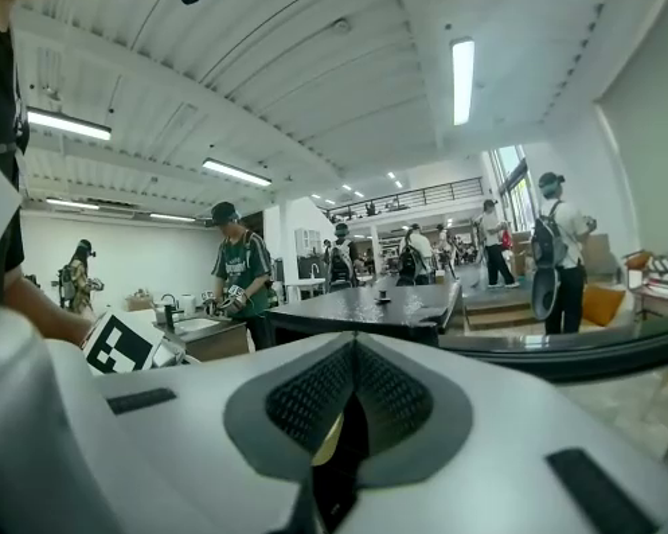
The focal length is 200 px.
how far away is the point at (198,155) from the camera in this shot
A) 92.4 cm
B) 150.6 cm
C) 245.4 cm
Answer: C) 245.4 cm
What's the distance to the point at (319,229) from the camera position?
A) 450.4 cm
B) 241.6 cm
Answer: A) 450.4 cm
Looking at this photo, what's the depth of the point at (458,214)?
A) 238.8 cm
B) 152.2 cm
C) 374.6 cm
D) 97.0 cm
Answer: C) 374.6 cm
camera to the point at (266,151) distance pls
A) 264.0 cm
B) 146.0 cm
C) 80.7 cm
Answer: A) 264.0 cm
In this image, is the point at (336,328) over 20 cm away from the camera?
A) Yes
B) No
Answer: A) Yes
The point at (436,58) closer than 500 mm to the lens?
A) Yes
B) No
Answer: B) No
